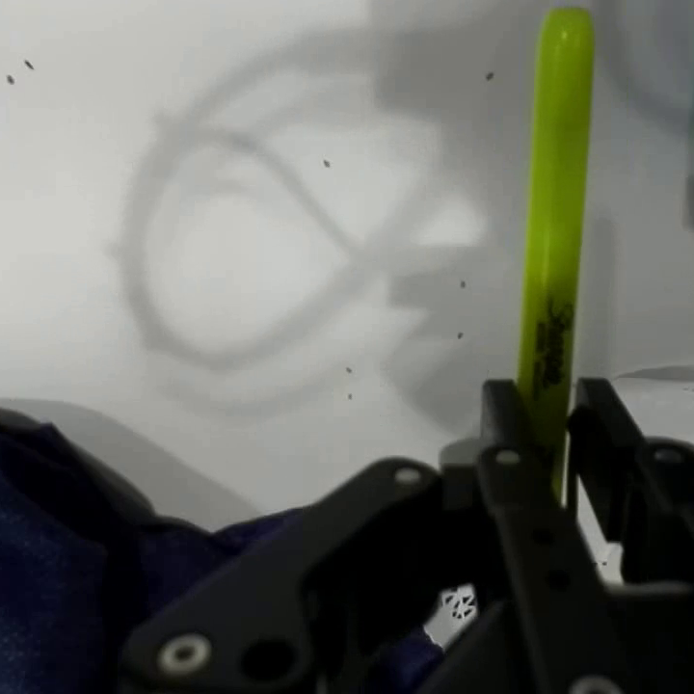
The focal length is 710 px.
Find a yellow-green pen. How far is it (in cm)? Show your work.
Pixel: (567, 37)
Edge pixels: (526, 249), (579, 252)
Apparent size = √((579 − 526)² + (252 − 249)²) = 53 px
Actual size ≈ 1.1 cm
Distance from the camera = focal length × actual size ÷ apparent size = 710 × 1.1 ÷ 53 = 14.7 cm
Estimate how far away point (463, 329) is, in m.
0.309
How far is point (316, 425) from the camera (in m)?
0.341
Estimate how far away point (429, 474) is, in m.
0.120
